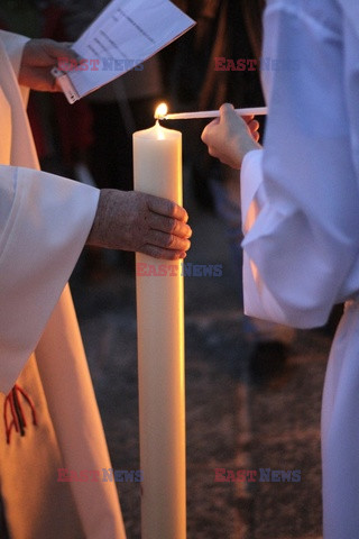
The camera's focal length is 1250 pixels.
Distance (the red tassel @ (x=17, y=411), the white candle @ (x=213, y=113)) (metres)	0.64
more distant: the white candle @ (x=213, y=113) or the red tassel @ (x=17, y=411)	red tassel
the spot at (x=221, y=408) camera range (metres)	2.88
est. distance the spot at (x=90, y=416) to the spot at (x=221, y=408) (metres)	0.98
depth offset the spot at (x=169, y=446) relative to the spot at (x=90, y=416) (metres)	-0.35
